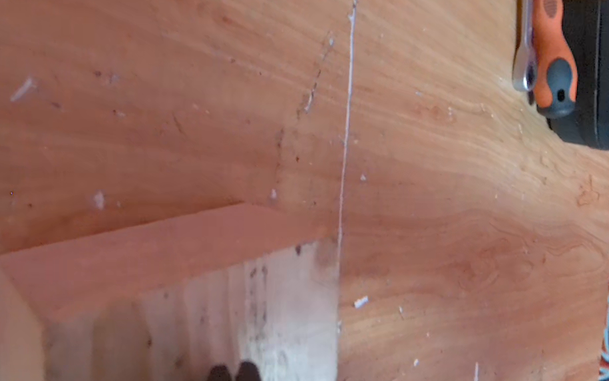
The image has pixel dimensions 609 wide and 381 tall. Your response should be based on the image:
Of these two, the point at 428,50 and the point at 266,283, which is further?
the point at 428,50

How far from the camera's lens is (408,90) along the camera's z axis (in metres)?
0.222

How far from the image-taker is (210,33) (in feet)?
0.426

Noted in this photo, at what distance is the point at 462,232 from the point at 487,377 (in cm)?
11.6

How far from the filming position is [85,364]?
7.2 centimetres

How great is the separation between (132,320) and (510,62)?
1.004 ft

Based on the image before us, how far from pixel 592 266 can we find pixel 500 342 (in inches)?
10.24

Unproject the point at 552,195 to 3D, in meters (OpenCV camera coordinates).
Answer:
(0.202, 0.000, 0.419)

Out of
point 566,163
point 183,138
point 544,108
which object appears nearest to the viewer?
point 183,138

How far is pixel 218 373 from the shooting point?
0.301 ft

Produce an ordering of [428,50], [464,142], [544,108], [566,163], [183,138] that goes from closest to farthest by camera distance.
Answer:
[183,138]
[428,50]
[464,142]
[544,108]
[566,163]

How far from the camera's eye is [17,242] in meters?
0.097

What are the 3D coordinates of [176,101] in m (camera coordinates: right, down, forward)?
(-0.038, -0.024, 0.124)

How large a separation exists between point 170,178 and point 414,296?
16.5 cm

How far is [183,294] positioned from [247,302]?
0.017 m

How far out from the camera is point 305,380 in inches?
4.61

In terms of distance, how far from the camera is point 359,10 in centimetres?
18.4

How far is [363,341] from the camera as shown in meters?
0.221

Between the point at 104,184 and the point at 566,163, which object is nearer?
the point at 104,184

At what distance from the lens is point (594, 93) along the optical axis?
354mm

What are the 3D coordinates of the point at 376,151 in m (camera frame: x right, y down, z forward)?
(0.030, -0.017, 0.207)

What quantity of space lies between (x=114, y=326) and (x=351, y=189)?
0.134m
